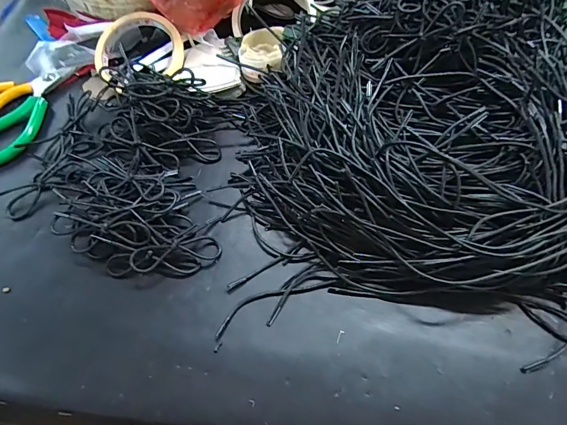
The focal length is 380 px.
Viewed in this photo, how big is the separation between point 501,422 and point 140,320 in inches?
10.29

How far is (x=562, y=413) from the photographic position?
0.248m

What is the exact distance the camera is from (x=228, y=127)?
357 mm

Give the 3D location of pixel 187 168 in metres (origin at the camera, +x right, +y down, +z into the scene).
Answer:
(-0.088, -0.040, 0.347)

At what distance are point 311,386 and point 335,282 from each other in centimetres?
7.8

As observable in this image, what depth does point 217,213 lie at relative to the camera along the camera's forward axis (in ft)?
1.093

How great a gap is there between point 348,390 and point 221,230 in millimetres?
157

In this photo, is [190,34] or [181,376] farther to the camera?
[190,34]

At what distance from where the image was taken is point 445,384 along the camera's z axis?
0.259 meters

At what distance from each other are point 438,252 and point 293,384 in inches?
5.52

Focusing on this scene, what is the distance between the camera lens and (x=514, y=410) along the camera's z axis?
250mm

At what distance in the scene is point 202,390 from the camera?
260 millimetres

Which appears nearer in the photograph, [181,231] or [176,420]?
[176,420]

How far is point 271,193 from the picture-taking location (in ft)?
1.012

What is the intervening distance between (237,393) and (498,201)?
0.777 feet

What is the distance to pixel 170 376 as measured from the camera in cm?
26.5

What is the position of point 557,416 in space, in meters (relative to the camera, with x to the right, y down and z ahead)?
(0.180, 0.134, 0.247)

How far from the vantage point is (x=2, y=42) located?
460 millimetres

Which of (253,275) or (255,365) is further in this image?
(253,275)

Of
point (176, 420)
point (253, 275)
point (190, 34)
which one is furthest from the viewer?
point (190, 34)

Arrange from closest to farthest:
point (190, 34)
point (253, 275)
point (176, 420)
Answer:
1. point (176, 420)
2. point (253, 275)
3. point (190, 34)

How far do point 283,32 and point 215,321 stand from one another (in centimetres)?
28.5

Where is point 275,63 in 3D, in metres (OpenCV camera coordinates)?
(-0.008, -0.148, 0.372)
